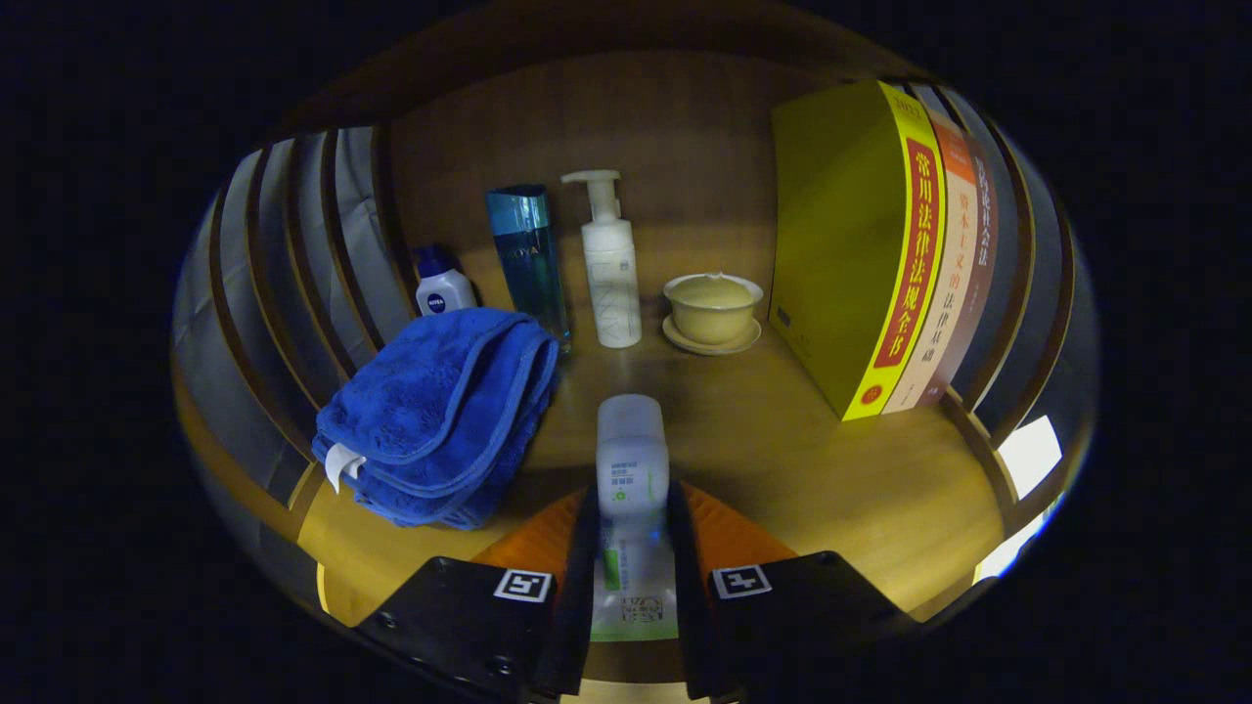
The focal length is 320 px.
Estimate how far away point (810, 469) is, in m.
0.171
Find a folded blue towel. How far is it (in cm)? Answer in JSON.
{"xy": [440, 417], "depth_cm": 15.1}
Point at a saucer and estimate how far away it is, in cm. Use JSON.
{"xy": [726, 348], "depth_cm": 27.3}
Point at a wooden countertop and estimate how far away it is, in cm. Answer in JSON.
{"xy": [782, 461], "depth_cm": 18.0}
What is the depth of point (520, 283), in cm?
25.9
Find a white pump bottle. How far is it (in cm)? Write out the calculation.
Location: (610, 264)
Edges: (585, 263), (635, 251)
Size in pixels = √((635 − 585)² + (263 − 251)²) = 51 px
Real size ≈ 4.5 cm
Distance = focal length × real size / size in pixels = 320 × 4.5 / 51 = 28.2 cm
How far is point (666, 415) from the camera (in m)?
0.227
